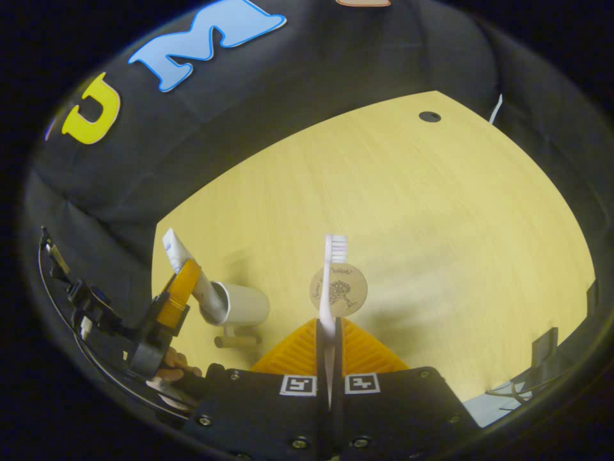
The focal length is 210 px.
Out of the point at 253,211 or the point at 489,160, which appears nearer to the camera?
the point at 489,160

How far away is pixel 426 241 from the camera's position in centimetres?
28.2

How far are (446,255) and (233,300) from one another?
1.062 ft

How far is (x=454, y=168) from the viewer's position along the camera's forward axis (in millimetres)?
307

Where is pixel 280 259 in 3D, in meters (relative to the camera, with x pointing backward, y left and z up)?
(-0.395, 0.050, -0.061)

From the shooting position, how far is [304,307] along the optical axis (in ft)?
1.062

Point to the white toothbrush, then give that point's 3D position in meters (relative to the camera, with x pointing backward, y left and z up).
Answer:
(326, 305), at (-0.145, -0.014, -0.062)

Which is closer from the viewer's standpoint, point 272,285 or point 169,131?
point 272,285

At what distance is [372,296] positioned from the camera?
0.937 feet

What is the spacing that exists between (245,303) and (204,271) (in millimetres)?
257

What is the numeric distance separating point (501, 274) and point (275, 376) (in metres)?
0.328

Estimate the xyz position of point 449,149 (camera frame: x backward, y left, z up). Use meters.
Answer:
(-0.326, -0.280, 0.196)

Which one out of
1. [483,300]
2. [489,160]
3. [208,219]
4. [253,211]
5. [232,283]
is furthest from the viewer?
[208,219]

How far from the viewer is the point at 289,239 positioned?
40.8 cm

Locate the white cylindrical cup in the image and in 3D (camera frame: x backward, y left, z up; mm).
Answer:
[242, 305], at (-296, 101, -127)

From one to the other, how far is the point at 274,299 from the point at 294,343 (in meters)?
0.266

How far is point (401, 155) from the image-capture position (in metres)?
0.373

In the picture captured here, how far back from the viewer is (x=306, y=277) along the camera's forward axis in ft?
1.150

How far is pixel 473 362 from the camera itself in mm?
165

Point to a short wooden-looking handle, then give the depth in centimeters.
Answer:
(236,341), 28.6 centimeters
